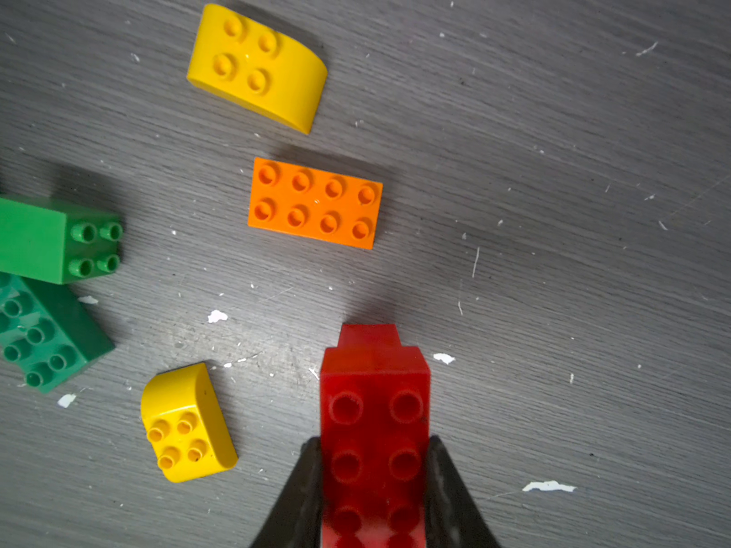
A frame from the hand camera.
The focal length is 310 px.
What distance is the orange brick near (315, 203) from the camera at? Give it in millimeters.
149 millimeters
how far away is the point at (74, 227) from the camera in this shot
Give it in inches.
6 inches
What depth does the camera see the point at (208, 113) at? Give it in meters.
0.16 meters
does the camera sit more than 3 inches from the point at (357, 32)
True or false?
True
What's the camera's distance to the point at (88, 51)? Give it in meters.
0.16 meters
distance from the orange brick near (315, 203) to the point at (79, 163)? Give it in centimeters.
13 centimeters
